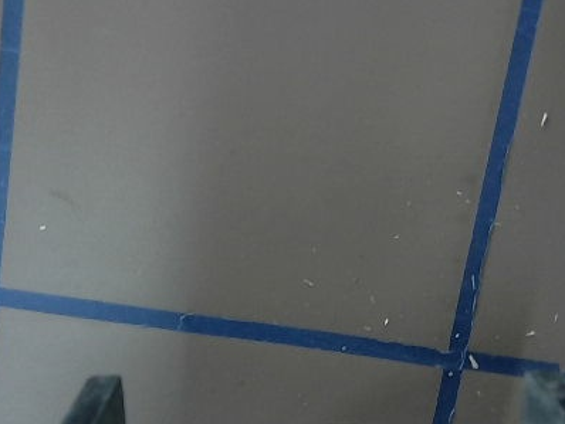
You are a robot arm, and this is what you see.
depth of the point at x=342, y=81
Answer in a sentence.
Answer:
The range from the camera to the point at x=342, y=81 is 317 mm.
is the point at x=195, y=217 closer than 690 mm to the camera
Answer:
Yep
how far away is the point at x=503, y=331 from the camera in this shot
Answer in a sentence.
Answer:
The point at x=503, y=331 lies at roughly 337 mm from the camera.
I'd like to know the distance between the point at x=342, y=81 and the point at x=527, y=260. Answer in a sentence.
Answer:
A string stretched from the point at x=342, y=81 to the point at x=527, y=260 would measure 128 mm.
